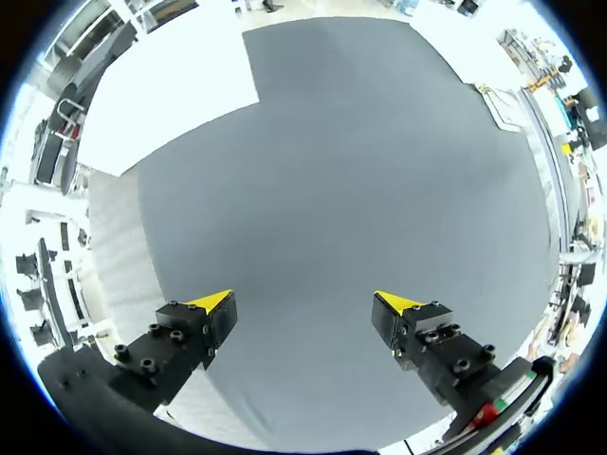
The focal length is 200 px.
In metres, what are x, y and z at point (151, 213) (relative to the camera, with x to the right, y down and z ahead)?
(-0.301, -0.025, 0.315)

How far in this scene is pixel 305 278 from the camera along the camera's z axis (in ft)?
1.003

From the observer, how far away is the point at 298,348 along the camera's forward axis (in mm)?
297

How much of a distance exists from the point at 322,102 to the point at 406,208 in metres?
0.246

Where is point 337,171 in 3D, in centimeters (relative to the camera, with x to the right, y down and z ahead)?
(5.6, -9.0, 31.7)

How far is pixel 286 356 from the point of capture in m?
0.295

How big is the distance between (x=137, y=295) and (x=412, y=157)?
623 millimetres

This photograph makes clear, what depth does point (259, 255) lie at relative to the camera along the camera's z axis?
12.15 inches

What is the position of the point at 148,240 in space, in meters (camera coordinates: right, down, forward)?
(-0.307, 0.028, 0.312)

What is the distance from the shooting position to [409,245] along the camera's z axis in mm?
308

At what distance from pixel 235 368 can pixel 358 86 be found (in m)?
0.607

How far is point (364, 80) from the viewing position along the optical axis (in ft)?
1.088

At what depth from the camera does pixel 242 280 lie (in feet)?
1.004

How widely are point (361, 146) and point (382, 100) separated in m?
0.133

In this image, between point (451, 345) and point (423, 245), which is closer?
point (451, 345)

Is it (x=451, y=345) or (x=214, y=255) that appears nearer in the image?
(x=451, y=345)

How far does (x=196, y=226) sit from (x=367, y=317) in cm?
32.9

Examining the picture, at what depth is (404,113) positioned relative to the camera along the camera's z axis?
0.326 m

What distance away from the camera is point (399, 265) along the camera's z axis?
1.002 feet

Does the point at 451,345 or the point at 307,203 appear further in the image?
the point at 307,203

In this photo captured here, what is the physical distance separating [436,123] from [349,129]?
0.215 meters
